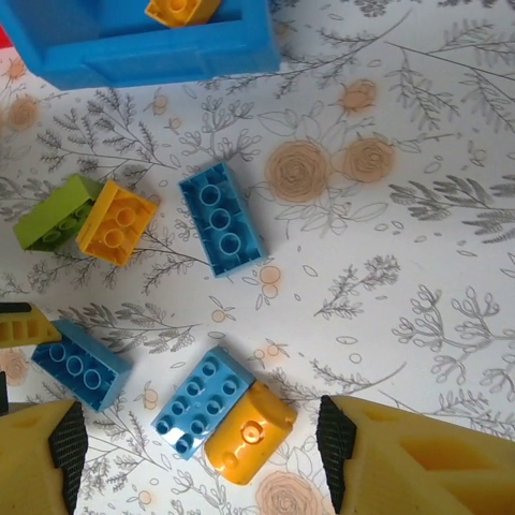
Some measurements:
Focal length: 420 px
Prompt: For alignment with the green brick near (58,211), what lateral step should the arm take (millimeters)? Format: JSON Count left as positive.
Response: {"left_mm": 91}

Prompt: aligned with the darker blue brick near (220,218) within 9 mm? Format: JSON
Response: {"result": false}

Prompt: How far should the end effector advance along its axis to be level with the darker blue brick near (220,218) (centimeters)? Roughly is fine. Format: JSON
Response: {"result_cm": 17}

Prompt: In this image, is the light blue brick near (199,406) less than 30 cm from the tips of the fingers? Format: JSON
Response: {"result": true}

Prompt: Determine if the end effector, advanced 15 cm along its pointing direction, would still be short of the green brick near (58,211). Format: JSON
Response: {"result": true}

